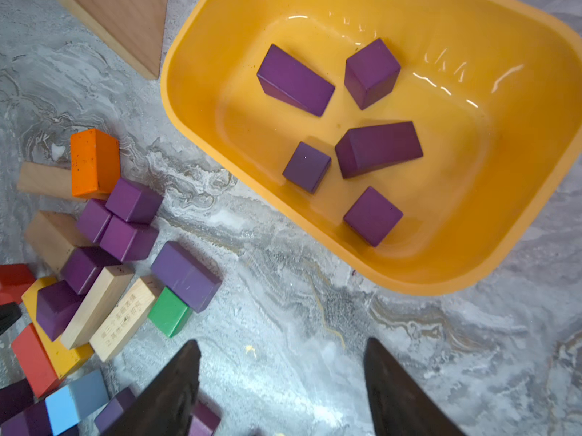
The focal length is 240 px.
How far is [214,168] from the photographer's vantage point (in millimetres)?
233

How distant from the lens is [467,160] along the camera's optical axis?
0.195 m

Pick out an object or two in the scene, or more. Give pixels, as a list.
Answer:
- yellow-orange storage bin (192, 125)

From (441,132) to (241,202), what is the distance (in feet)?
0.569

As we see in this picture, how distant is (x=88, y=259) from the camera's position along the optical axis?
211mm

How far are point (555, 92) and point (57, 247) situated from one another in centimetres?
38.6

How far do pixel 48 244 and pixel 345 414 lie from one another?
29.7 centimetres

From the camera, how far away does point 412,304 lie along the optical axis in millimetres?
195

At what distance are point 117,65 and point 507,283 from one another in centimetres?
41.6

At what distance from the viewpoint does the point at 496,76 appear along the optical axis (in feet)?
0.563

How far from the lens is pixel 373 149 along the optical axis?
189 millimetres

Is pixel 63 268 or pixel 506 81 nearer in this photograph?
pixel 506 81

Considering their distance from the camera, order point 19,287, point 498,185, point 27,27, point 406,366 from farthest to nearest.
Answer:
point 27,27 > point 19,287 > point 406,366 > point 498,185

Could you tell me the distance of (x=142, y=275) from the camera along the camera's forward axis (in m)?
0.233

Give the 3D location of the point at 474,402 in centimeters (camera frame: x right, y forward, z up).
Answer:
(12.9, 18.3, -12.1)

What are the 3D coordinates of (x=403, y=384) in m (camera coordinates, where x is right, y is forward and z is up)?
(0.034, 0.077, -0.047)

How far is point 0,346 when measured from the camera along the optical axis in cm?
25.1

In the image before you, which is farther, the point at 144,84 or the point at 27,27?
the point at 27,27
